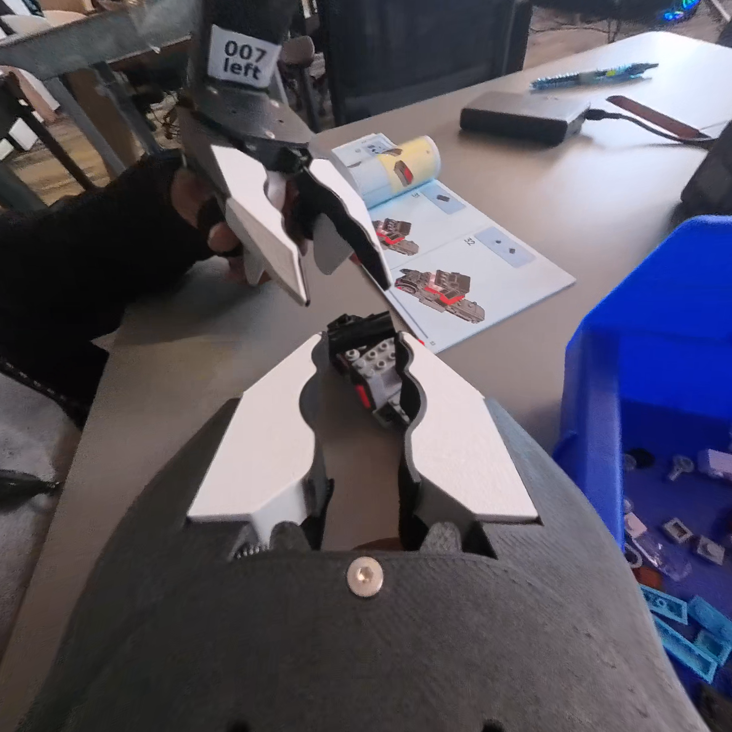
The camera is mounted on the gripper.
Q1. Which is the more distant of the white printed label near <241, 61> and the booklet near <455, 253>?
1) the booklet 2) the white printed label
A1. 1

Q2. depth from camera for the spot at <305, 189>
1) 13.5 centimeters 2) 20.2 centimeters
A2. 2

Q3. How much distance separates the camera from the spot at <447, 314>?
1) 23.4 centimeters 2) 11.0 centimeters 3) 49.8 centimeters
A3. 1

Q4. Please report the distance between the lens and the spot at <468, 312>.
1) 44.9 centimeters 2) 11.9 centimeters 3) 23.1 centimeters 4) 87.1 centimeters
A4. 3

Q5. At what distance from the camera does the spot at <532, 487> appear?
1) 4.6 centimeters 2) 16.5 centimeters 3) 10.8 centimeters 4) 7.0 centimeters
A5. 4

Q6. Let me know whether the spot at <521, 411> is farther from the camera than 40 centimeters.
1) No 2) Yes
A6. 1

